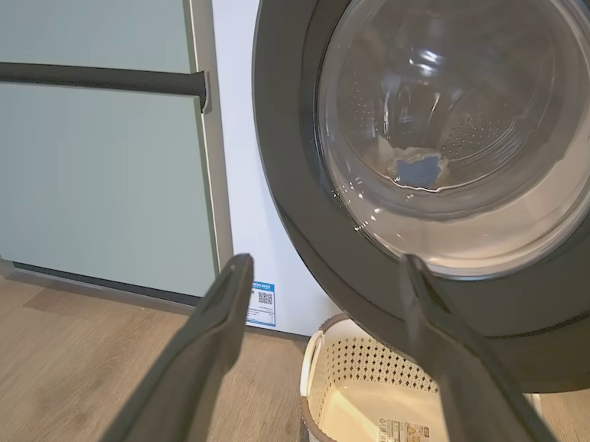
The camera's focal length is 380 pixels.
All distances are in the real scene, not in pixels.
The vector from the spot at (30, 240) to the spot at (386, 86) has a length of 78.5 cm.
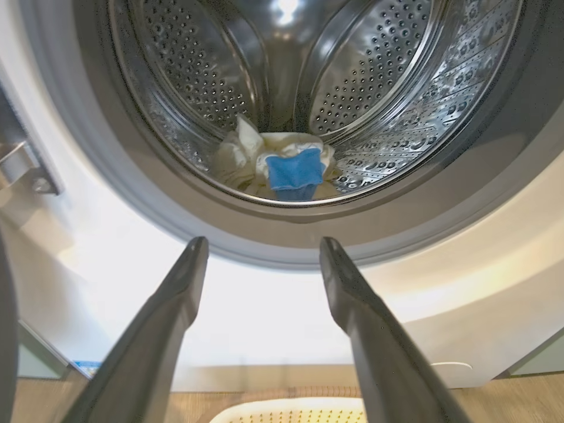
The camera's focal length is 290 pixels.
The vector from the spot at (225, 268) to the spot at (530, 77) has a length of 23.6 cm.
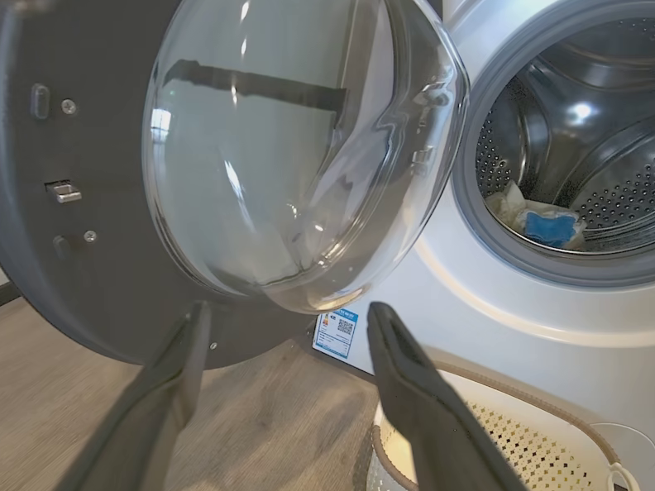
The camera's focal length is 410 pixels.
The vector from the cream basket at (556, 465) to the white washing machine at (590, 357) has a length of 16.4 cm.
